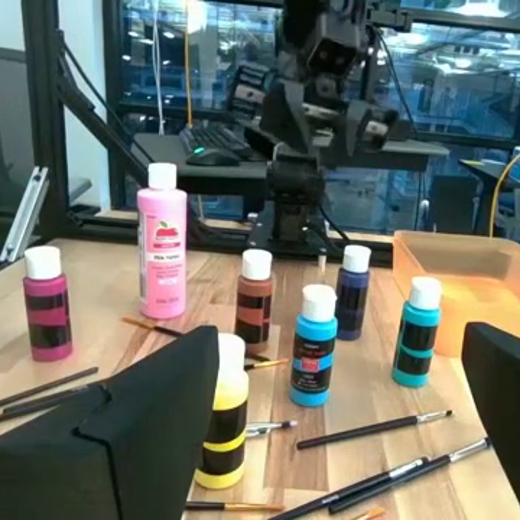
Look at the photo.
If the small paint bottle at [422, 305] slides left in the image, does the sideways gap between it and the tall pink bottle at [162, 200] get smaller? yes
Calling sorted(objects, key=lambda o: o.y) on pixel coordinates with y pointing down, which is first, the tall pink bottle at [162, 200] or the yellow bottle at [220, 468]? the tall pink bottle
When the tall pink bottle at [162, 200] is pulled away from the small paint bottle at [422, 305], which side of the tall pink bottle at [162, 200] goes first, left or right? left
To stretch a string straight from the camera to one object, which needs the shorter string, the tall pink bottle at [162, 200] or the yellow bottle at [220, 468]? the yellow bottle
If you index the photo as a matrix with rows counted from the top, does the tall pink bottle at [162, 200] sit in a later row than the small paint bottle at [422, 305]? no
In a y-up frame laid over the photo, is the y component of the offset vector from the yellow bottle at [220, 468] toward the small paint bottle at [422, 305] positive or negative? positive
